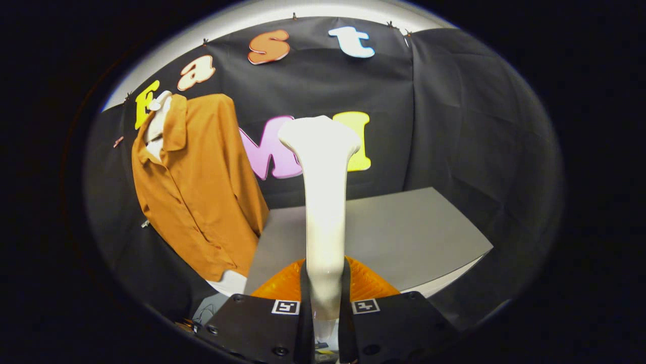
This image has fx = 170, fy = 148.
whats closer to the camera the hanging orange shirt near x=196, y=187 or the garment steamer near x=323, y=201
the garment steamer
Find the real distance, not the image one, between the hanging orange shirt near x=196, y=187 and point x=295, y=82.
about 0.595m
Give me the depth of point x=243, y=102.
about 0.547m
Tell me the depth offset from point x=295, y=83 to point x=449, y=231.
about -0.241m
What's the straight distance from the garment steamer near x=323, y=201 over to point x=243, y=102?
about 0.704m
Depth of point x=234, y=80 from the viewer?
about 0.476m
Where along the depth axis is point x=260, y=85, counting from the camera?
about 0.523m
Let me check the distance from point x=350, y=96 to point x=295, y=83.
about 0.240m
